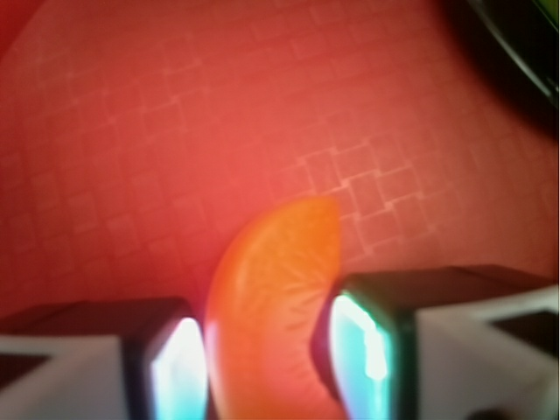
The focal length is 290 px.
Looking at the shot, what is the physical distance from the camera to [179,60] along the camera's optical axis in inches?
3.05

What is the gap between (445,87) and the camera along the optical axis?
0.080 meters

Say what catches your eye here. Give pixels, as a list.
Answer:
- wedge [275, 297]

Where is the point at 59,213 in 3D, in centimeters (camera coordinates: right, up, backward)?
(-5.1, 0.0, -6.9)

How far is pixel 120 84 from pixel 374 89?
69mm

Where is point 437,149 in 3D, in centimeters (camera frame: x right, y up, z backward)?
(4.6, 1.8, -7.6)

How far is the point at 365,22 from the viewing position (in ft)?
0.265

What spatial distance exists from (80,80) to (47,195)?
3.3 cm

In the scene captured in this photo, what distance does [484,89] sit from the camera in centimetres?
8.1

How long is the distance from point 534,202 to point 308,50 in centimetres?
7.8

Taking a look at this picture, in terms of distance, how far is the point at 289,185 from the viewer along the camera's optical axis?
0.241ft

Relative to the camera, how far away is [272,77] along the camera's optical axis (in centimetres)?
7.7

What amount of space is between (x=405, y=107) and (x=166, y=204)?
0.068 meters

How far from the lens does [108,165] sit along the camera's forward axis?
7.1cm

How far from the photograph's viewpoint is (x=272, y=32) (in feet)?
0.258
